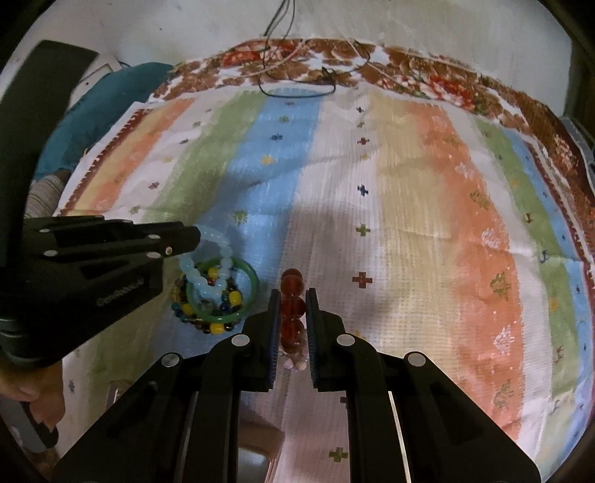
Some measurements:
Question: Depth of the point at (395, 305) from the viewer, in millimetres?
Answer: 196 millimetres.

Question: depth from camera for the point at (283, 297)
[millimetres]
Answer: 122 millimetres.

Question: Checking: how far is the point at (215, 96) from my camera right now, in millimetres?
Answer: 474 millimetres.

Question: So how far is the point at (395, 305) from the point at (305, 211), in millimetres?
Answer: 140 millimetres.

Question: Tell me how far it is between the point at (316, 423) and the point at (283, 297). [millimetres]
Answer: 128 millimetres.

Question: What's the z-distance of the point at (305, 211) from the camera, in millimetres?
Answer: 258 millimetres.

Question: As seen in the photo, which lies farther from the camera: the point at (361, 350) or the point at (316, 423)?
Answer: The point at (316, 423).

